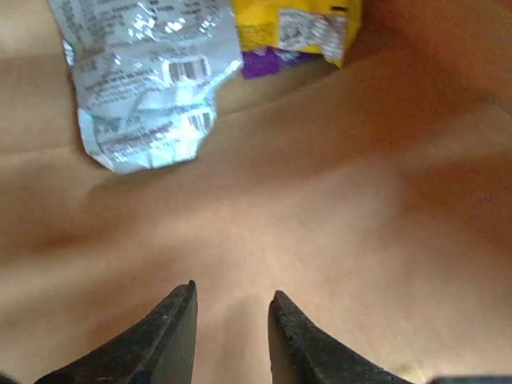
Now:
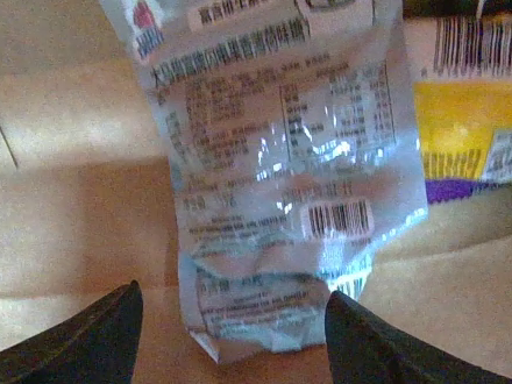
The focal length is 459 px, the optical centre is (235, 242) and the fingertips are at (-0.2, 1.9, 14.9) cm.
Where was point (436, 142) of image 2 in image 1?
[244, 17]
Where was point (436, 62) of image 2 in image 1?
out of view
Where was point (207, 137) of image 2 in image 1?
[94, 15]
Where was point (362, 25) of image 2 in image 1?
out of view
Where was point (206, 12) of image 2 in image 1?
out of view
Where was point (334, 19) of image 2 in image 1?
out of view
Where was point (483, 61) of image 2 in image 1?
out of view
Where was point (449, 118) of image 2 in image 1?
[250, 0]
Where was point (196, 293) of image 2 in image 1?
[94, 136]
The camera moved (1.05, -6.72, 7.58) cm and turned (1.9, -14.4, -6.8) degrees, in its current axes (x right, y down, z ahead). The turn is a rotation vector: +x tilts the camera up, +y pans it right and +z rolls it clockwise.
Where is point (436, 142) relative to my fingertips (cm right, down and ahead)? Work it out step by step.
Same point in image 1: (244, 17)
Lens distortion: small
Without the rotation = (244, 17) rotated by (-1.9, 14.4, 6.8) degrees = (388, 36)
Parallax in y = 36 - 142 = -106 px
Pixels from centre = 36 - 242 = -206 px
Depth = (focal length * move down - pixels from centre * move ahead) / parallax = (459 * (-6.72) - (-206) * 7.58) / (-106) = (-3084.48 - (-1561.48)) / (-106) = -1523 / (-106) = 14.4 cm
Right of the camera = (x - centre x) * depth / focal length = (436 - 235) * 14.4 / 459 = 6.3 cm
Down from the camera = (y - centre y) * depth / focal length = (142 - 242) * 14.4 / 459 = -3.1 cm
From the fingertips = (right, down, depth) - fingertips = (6.3, -3.1, 14.4) - (-0.2, 1.9, 14.9) = (6.5, -5.0, -0.5) cm
Would the fingertips close on that exact spot? no
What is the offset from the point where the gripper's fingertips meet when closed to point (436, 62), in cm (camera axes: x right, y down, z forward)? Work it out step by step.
Same point in image 1: out of view, so can't triangulate
Estimated depth ≈ 13.4 cm
Right of the camera = (x - centre x) * depth / focal length = (436 - 235) * 13.4 / 459 = 5.9 cm
Down from the camera = (y - centre y) * depth / focal length = (62 - 242) * 13.4 / 459 = -5.3 cm
From the fingertips = (right, down, depth) - fingertips = (5.9, -5.3, 13.4) - (-0.2, 1.9, 14.9) = (6.1, -7.2, -1.5) cm
Would the fingertips close on that exact spot? no
